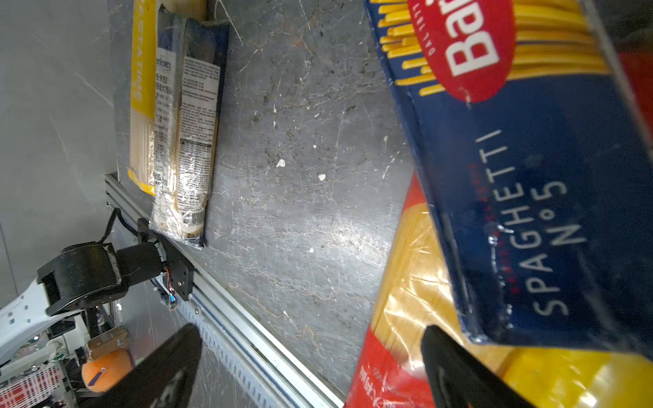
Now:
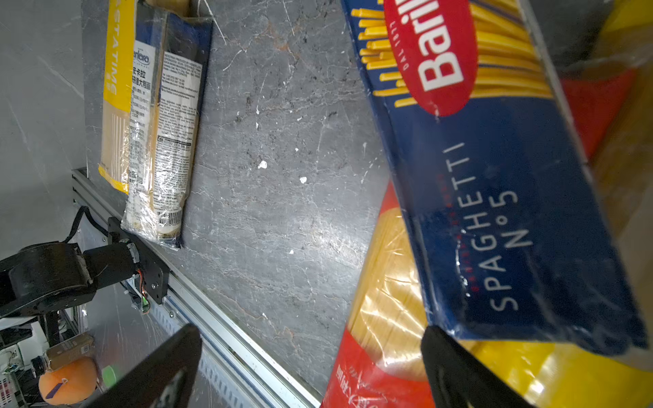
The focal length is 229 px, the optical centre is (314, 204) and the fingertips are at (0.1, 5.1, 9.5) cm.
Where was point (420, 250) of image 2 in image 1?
[450, 248]
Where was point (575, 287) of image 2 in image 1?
[640, 290]
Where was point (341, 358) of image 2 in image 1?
[365, 359]
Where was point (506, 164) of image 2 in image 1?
[552, 151]
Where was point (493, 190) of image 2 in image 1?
[536, 181]
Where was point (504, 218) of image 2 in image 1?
[550, 212]
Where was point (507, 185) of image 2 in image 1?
[554, 175]
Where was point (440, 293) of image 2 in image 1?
[473, 294]
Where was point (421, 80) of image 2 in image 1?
[450, 65]
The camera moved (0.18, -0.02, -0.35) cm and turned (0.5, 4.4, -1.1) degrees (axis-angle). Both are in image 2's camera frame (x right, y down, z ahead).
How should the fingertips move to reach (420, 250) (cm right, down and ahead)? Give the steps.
Same point in image 1: (450, 248)
Lens distortion: small
With the camera's turn undone = (450, 248) rotated by (-0.5, -4.4, 1.1) degrees = (427, 251)
Parallax in x = 427 - 420 = 7 px, too small to triangulate
Estimated depth: about 11.4 cm
Right of the camera: about 5.3 cm
Down from the camera: about 2.1 cm
From the fingertips = (right, down, depth) - fingertips = (5.3, 2.1, 11.4) - (0.1, 5.1, 9.5) = (5.2, -3.0, 1.9) cm
Between the fingers? no
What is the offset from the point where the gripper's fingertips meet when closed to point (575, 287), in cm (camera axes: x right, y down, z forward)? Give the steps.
Same point in image 1: (640, 290)
Lens distortion: small
With the camera's turn undone = (640, 290) rotated by (-0.5, -4.4, 1.1) degrees = (591, 289)
Parallax in x = 591 - 575 = 16 px
Pixels from centre = 591 - 314 = 277 px
Depth = (focal length * move right - pixels from centre * move ahead) / parallax = (229 * 0.18 - 277 * (-0.35)) / 16 = (41.22 - (-96.95)) / 16 = 138.17 / 16 = 8.6 cm
Right of the camera: about 9.8 cm
Down from the camera: about 2.9 cm
From the fingertips = (right, down, depth) - fingertips = (9.8, 2.9, 8.6) - (0.1, 5.1, 9.5) = (9.7, -2.2, -0.9) cm
Between the fingers? no
